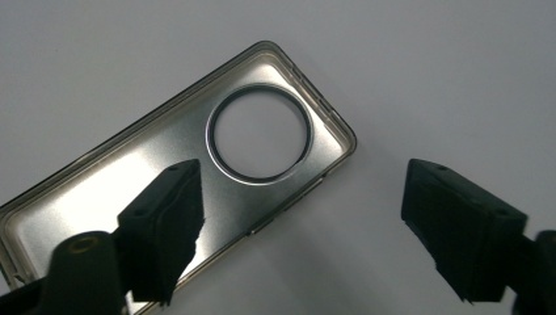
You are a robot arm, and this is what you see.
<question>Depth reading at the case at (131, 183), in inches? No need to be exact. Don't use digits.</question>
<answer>six inches</answer>
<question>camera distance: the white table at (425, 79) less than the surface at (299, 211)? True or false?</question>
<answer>false</answer>
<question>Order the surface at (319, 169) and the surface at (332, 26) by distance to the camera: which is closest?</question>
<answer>the surface at (319, 169)</answer>
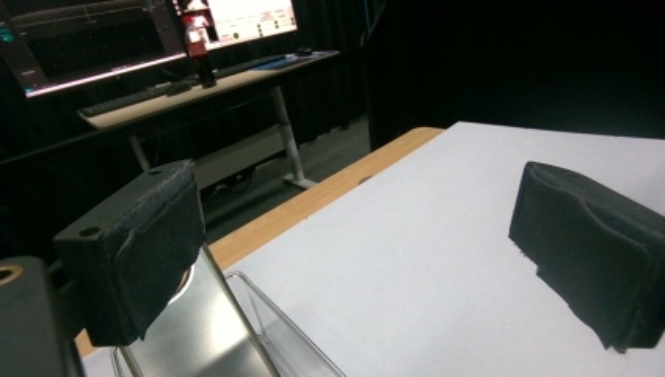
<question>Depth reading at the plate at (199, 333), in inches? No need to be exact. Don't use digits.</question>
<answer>ten inches</answer>
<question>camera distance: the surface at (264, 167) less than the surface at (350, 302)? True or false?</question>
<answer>false</answer>
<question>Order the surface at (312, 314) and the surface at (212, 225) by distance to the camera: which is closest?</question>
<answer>the surface at (312, 314)</answer>
